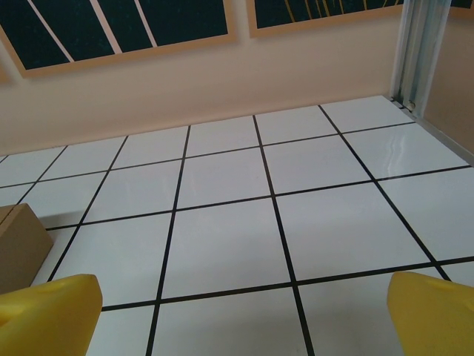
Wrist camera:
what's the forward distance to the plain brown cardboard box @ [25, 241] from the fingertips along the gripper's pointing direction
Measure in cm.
I'd say 12.7cm.

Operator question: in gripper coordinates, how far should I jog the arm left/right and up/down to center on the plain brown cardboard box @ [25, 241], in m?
Move 0.181m left and 0.082m down.

